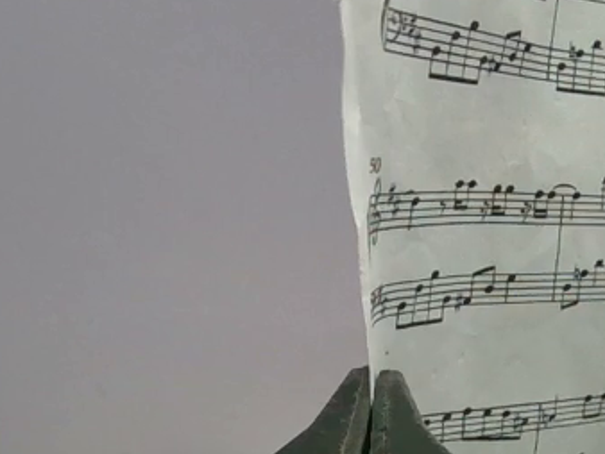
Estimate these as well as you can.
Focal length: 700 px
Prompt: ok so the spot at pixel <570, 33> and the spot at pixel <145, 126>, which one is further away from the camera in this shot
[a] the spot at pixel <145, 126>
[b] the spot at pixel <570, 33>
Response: a

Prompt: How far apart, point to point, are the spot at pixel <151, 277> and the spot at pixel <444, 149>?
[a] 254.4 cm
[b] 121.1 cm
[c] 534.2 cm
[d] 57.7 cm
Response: d

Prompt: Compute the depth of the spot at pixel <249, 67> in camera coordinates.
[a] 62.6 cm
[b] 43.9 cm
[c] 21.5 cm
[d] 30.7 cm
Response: a

